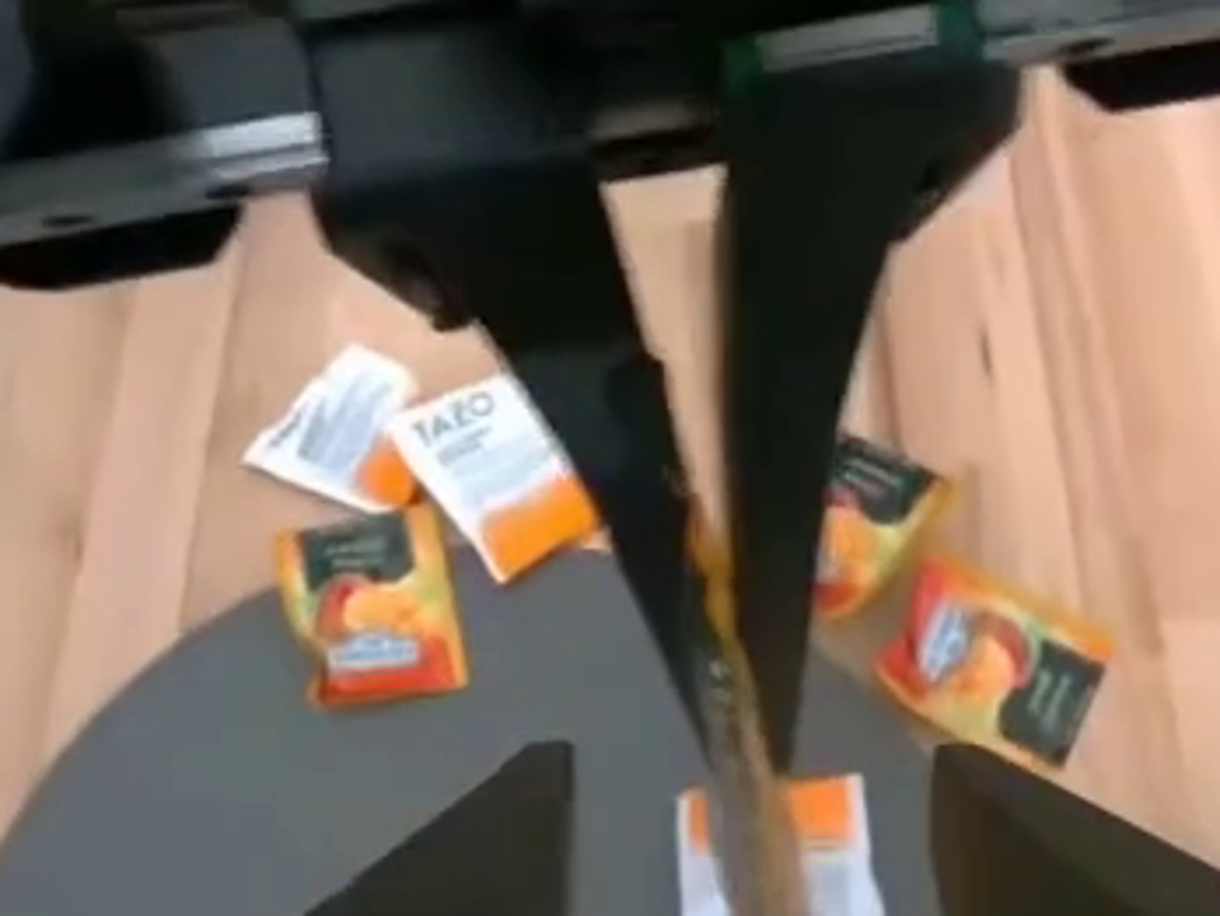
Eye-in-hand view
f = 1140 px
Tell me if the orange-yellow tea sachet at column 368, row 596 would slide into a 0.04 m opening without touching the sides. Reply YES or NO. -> NO
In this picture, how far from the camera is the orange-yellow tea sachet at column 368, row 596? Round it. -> Close to 43 cm.
